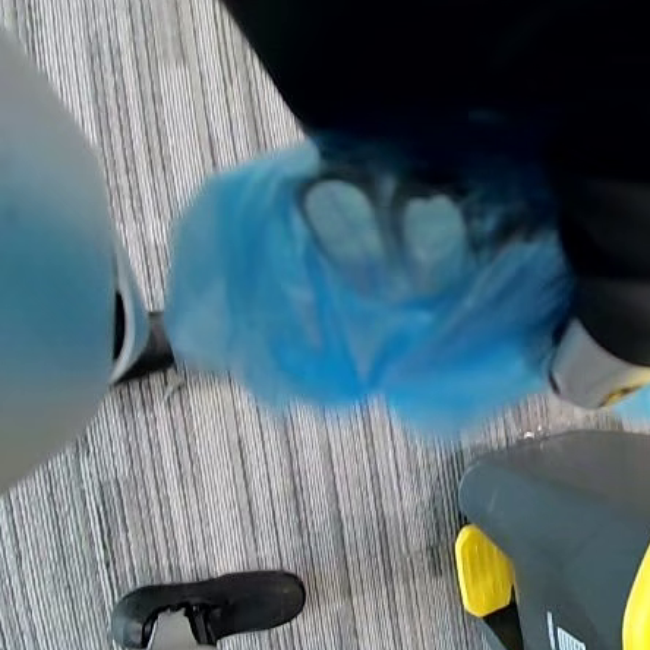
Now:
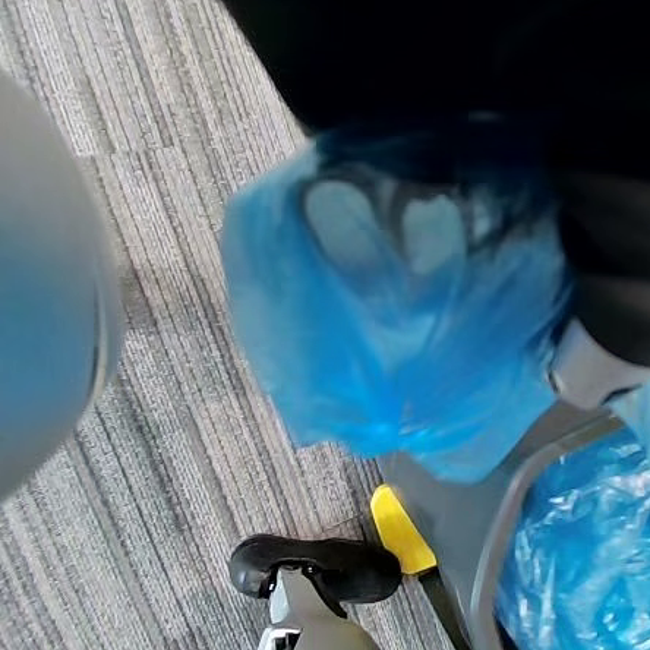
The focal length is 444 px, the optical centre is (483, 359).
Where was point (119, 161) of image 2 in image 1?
hidden
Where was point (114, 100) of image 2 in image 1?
hidden
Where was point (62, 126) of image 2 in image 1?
hidden
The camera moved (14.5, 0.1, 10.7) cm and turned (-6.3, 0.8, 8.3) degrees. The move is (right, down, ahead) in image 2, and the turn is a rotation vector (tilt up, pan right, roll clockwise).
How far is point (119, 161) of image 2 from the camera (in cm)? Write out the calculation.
Match in image 1: hidden, so can't triangulate
Depth ≈ 48.1 cm
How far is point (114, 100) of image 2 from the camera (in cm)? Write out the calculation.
Match in image 1: hidden, so can't triangulate
Depth ≈ 48.2 cm
